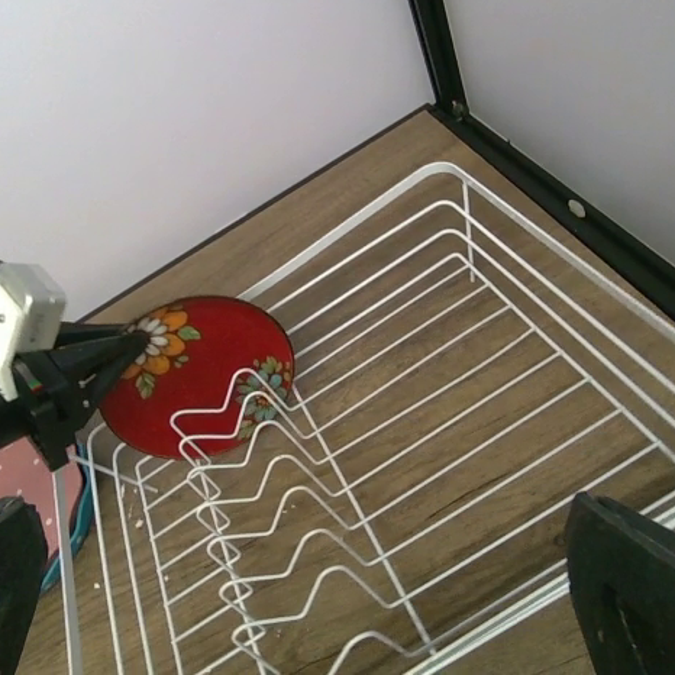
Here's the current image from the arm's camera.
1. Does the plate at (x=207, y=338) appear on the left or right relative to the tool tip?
Left.
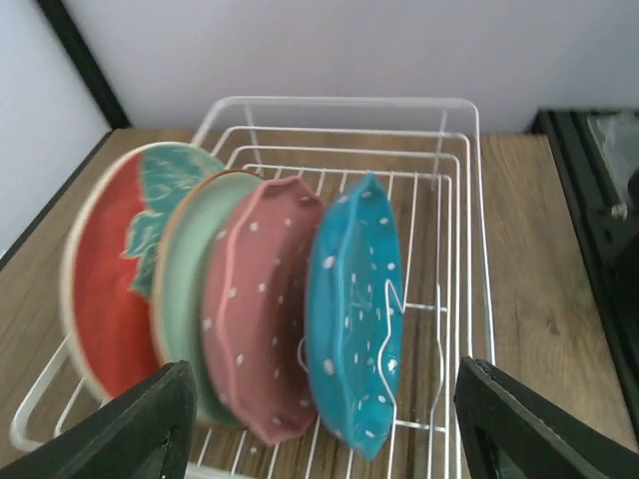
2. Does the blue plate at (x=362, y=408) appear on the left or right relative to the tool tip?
Right.
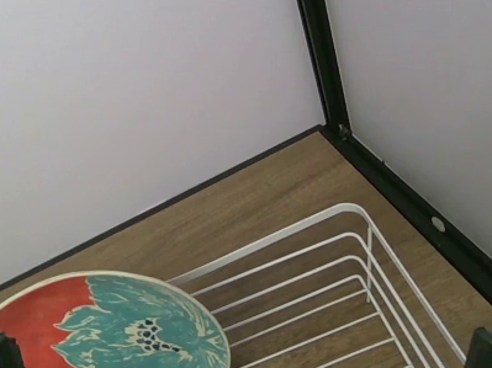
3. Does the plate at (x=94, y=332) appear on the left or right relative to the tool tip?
Left.
